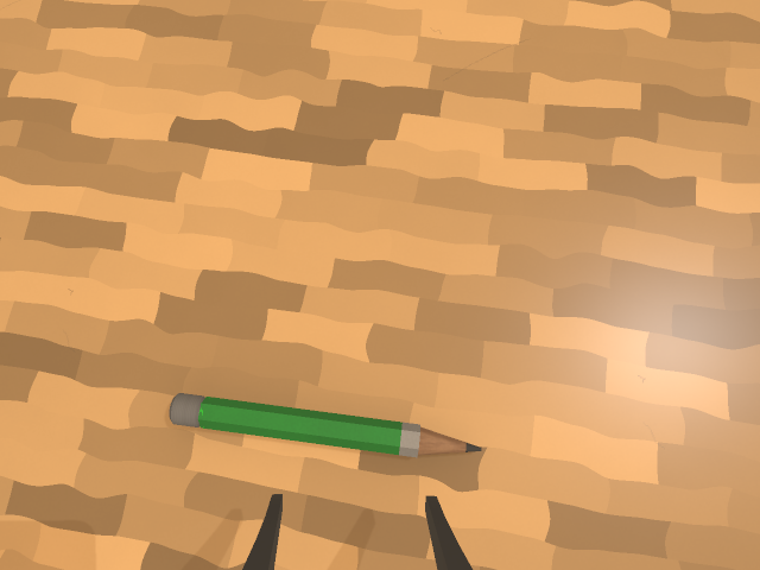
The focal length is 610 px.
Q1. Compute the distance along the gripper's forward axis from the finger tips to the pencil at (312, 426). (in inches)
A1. approximately 1.3 in

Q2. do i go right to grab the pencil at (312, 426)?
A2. no

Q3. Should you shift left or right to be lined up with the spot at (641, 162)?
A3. right

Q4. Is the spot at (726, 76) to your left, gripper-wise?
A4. no

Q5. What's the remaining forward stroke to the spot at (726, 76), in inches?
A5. approximately 3.3 in

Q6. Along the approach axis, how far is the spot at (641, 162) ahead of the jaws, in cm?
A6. approximately 7.2 cm

